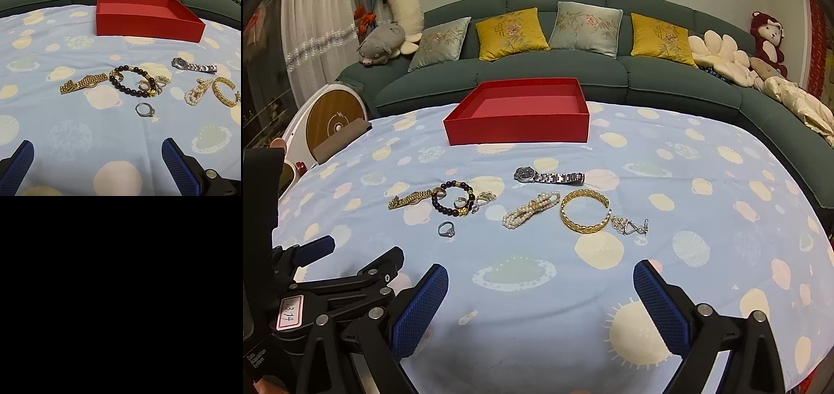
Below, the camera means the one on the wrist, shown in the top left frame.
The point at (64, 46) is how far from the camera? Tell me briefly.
Estimated at 27.9 cm.
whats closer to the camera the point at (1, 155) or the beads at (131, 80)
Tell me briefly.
That would be the point at (1, 155).
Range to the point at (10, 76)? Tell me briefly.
About 21.9 cm from the camera.
